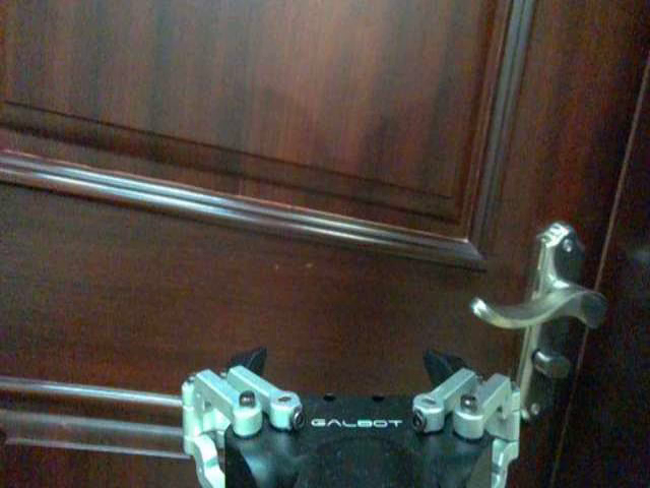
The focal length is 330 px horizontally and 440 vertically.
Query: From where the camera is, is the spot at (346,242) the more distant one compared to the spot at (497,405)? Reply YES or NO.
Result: YES.
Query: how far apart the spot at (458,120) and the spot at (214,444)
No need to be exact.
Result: 249 millimeters.
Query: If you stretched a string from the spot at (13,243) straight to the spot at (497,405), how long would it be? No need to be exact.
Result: 330 millimeters.
